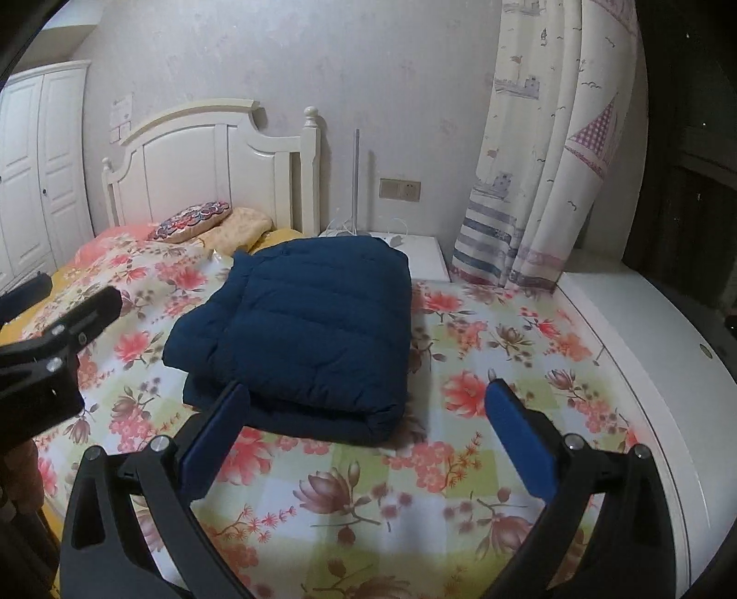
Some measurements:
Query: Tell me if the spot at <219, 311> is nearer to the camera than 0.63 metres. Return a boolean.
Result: True
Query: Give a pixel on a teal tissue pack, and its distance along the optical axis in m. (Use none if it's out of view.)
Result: none
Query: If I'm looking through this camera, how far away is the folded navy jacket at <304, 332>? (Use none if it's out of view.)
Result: Roughly 0.257 metres.
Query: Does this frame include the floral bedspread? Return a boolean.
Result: True
